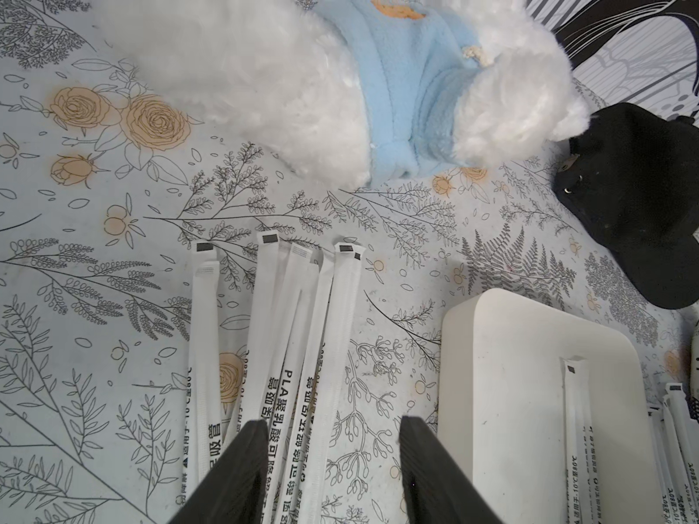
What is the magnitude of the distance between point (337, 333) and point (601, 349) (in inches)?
10.02

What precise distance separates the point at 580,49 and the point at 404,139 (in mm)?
440

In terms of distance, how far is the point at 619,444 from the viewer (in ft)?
0.864

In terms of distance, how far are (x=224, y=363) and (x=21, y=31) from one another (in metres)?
0.222

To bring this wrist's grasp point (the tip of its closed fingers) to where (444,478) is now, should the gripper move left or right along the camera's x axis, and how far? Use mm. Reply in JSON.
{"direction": "right", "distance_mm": 28}

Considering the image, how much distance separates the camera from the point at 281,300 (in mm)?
189

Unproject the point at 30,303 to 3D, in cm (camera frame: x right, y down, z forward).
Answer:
(-16.0, 2.0, 13.7)

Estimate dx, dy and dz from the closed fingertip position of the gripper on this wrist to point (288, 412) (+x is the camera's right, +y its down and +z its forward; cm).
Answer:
(-3.0, 3.3, 7.9)

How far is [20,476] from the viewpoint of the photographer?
12.2 cm

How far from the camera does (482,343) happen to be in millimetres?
252

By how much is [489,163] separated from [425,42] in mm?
73

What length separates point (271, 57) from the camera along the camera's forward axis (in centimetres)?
10.3

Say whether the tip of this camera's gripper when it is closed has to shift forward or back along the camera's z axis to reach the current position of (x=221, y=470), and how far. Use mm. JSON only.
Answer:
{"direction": "back", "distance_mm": 25}

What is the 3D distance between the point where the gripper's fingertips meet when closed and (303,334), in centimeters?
9.8

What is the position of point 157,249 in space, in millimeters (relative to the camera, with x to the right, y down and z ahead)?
(-114, -7, 167)

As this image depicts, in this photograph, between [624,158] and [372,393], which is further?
[624,158]

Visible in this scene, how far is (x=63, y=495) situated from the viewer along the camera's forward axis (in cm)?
12.6

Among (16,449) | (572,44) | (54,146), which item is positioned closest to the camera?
(16,449)

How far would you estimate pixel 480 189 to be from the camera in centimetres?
30.5

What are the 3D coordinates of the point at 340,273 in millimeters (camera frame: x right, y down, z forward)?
(-7, 8, 208)

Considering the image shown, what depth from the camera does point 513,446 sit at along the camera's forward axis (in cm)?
23.8

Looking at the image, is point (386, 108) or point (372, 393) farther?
point (372, 393)

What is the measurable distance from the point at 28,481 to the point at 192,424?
2.69 inches

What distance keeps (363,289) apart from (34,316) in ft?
0.613

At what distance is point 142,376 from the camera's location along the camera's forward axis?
15.0 cm

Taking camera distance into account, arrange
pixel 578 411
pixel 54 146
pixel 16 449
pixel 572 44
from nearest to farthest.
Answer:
pixel 16 449 → pixel 54 146 → pixel 578 411 → pixel 572 44
